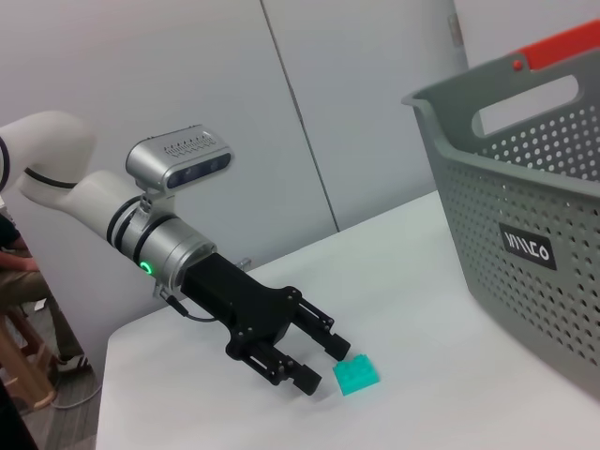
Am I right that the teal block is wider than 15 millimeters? yes
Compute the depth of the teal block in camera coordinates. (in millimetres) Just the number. 472
